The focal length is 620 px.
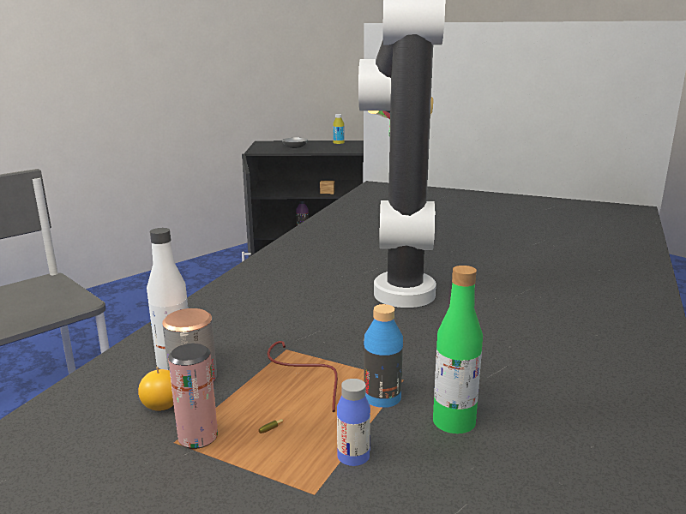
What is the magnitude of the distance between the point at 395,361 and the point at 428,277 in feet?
1.392

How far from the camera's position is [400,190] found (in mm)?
1167

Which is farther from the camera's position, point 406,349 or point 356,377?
point 406,349

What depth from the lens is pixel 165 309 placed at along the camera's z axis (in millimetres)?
968

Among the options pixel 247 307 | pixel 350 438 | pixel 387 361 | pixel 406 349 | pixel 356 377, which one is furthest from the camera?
pixel 247 307

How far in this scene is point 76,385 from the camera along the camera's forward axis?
0.966 m

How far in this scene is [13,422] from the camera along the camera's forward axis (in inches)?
34.54

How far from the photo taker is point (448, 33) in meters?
1.948

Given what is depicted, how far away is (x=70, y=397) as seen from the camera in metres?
0.937

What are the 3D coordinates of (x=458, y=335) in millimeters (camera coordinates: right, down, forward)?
(150, 102, 800)

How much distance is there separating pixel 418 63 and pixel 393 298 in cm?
44.4

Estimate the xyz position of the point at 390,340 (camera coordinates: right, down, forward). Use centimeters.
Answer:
(6.7, 11.8, 87.2)

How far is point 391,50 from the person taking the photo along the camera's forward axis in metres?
1.107

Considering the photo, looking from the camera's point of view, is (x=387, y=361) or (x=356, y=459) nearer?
(x=356, y=459)

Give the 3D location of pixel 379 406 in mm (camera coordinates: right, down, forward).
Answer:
(54, 220, 906)

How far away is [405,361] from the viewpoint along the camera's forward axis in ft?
3.384

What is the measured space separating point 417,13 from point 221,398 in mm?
711

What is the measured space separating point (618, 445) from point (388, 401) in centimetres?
31.3

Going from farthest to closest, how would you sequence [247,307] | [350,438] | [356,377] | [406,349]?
[247,307] > [406,349] > [356,377] > [350,438]

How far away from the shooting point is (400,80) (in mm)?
1104

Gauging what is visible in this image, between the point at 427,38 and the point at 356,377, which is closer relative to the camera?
the point at 356,377

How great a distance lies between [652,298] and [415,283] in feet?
1.607

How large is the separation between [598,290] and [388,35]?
68.4cm
